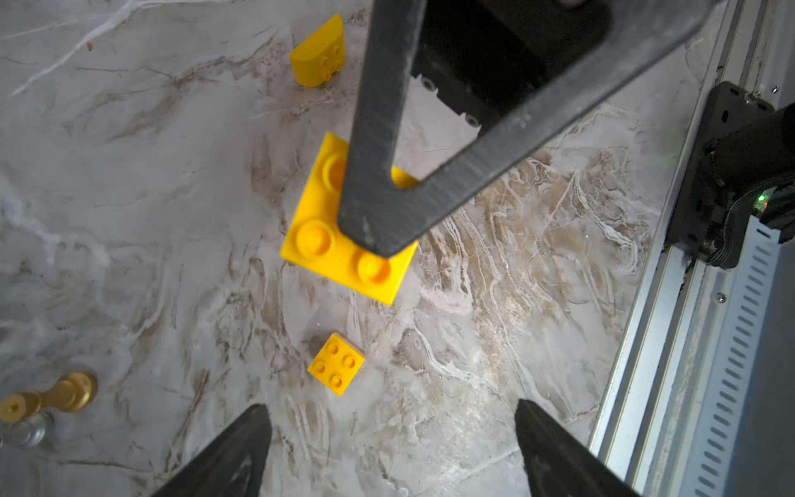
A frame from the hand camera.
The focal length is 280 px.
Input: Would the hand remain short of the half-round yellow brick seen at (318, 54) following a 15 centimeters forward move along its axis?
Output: Yes.
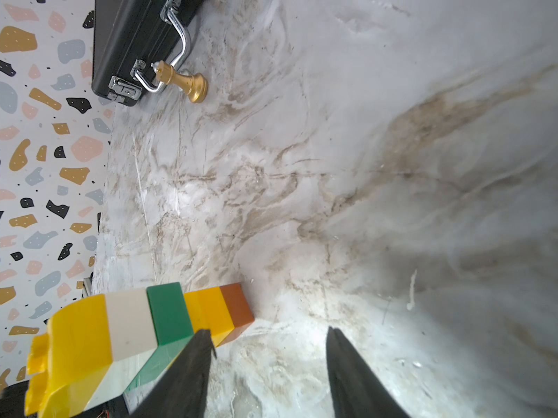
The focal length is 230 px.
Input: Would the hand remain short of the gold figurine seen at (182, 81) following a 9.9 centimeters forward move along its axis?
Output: Yes.
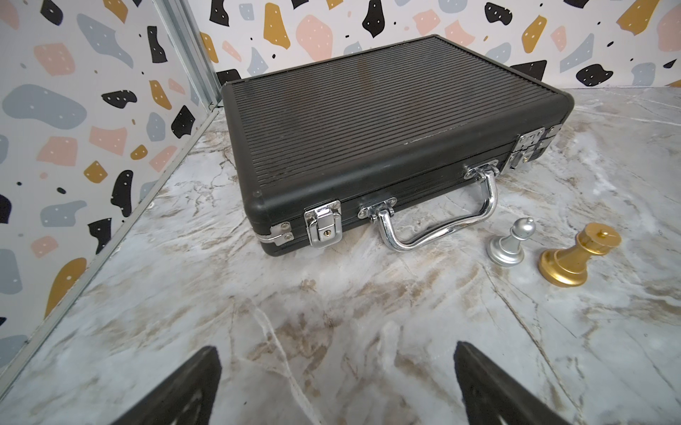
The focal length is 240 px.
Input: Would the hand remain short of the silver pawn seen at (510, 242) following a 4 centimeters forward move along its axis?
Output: Yes.
